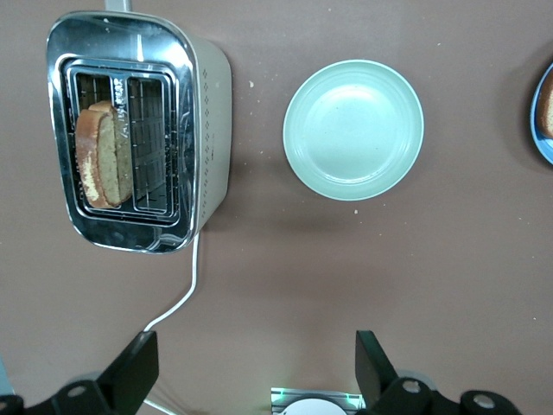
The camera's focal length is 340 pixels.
Is pixel column 10, row 195 or is the pale green plate at column 353, row 130 the farther one from the camera?
A) pixel column 10, row 195
B) the pale green plate at column 353, row 130
A
Pixel column 487, row 143 — depth?
A) 49.2 centimetres
B) 24.2 centimetres
A
How far is pixel column 365, row 348 from where the picture was taken?
A) 13.1 centimetres
B) 6.8 centimetres
A
What's the range from the camera to pixel column 131, row 201?
A) 23.5 centimetres
B) 9.5 centimetres
C) 37.0 centimetres
D) 15.0 centimetres
C
i need the depth for pixel column 295, row 121
A) 48.9 centimetres
B) 27.0 centimetres
A
